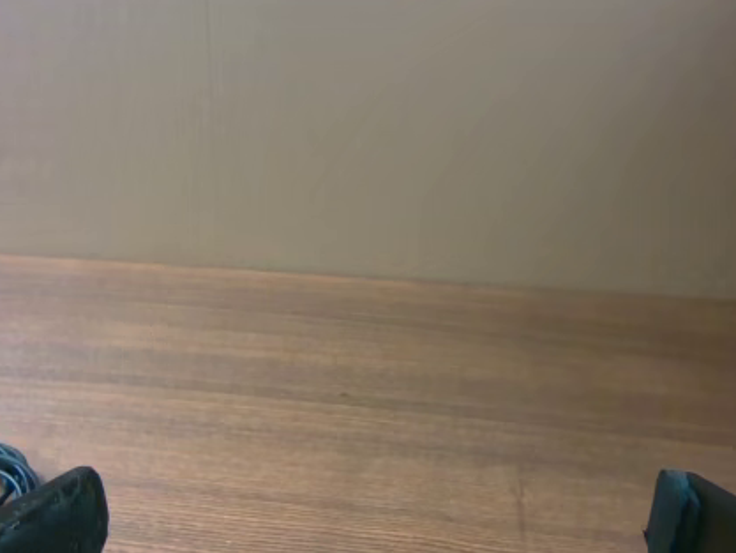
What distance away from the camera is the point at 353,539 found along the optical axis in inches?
12.36

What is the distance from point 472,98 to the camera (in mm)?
554

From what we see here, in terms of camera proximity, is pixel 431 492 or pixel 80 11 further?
pixel 80 11

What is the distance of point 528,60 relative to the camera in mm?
535

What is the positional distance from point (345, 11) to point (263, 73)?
0.321ft

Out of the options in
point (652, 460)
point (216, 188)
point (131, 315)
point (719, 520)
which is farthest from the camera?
point (216, 188)

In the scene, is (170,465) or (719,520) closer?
(719,520)

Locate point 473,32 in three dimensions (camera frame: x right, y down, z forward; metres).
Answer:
(0.098, -0.226, 0.530)

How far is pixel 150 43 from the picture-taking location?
0.563 meters

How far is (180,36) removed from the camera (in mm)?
558

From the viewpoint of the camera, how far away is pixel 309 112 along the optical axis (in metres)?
0.575

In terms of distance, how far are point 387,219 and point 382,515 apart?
1.138 feet

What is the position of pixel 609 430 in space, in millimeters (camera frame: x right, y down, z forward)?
(175, 111, 404)

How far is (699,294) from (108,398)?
591mm

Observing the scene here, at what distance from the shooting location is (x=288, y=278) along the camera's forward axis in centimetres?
63.4

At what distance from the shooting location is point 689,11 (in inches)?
19.85

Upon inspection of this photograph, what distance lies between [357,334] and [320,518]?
0.702 ft

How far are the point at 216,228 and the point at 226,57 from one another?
0.179 meters

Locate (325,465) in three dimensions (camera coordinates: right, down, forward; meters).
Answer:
(-0.027, 0.121, 0.366)

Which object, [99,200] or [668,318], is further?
[99,200]

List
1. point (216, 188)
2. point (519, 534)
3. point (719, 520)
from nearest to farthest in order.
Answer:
point (719, 520) → point (519, 534) → point (216, 188)

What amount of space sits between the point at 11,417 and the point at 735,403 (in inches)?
21.23

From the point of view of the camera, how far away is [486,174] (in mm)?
584
